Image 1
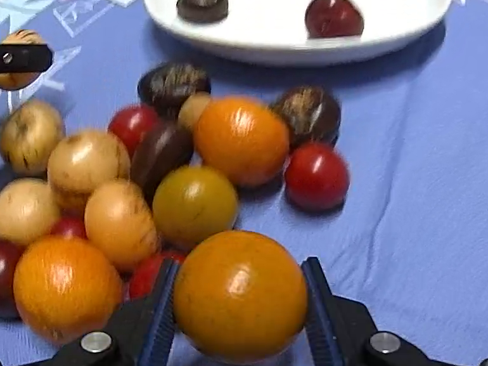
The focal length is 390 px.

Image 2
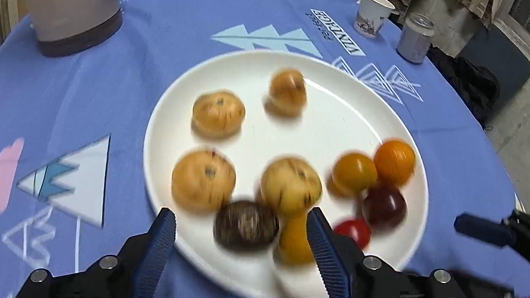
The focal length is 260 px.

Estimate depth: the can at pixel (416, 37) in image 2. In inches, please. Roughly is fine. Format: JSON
{"estimate_in": 14}
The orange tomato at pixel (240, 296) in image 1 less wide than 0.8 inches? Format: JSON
{"estimate": false}
